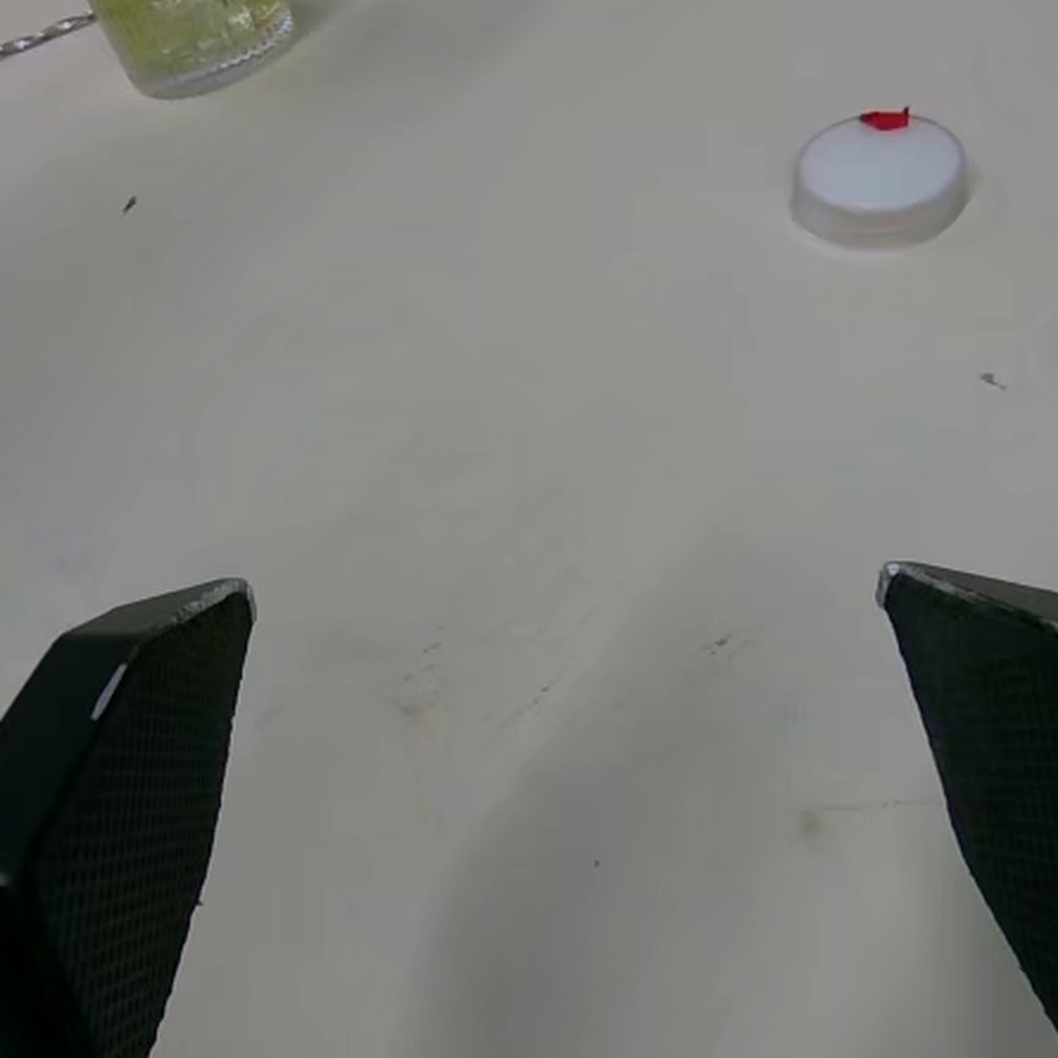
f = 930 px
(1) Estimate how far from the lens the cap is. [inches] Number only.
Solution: 9
